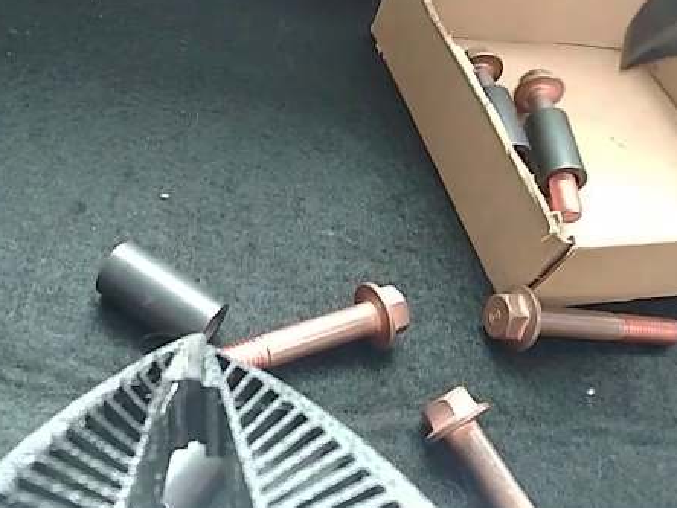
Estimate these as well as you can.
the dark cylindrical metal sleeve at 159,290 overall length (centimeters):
3.4
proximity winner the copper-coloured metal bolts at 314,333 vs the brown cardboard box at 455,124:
copper-coloured metal bolts
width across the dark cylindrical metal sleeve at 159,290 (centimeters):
1.7
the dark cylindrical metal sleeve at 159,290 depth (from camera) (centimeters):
17.9
